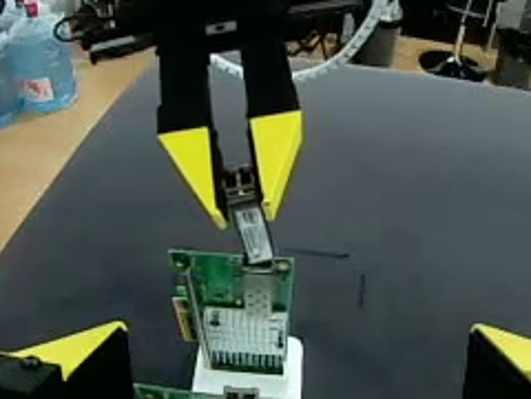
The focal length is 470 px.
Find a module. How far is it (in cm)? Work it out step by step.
Position in the image: (233, 304)
Endpoints: (172, 306), (289, 318)
Size in the image = sqrt((289 - 172)^2 + (318 - 306)^2) = 118 px
True size: about 6.8 cm
Depth = focal length * true size / size in the image = 470 * 6.8 / 118 = 27.1 cm
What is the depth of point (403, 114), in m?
0.608
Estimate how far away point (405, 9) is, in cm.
253.4
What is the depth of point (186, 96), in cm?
20.7
